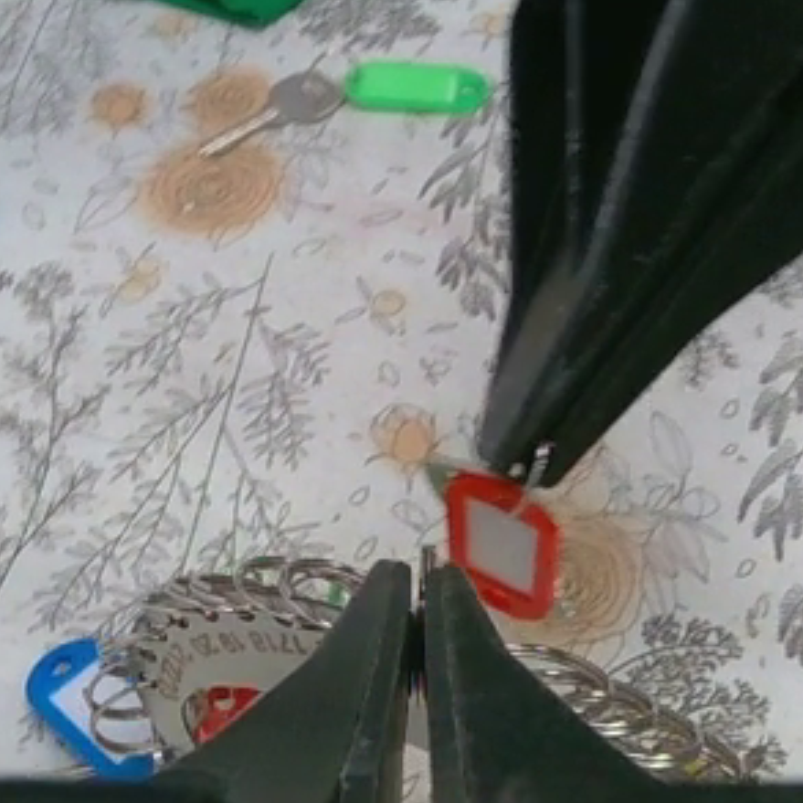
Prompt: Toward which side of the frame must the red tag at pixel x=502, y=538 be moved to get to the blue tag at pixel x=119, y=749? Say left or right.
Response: left

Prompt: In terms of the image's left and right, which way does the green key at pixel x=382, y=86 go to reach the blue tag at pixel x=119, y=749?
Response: left

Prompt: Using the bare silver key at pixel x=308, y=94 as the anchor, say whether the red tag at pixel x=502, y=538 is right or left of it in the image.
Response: right

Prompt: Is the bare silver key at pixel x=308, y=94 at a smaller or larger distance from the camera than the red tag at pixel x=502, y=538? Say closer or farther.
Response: farther

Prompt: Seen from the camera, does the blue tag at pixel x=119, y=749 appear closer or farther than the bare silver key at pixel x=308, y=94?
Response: closer

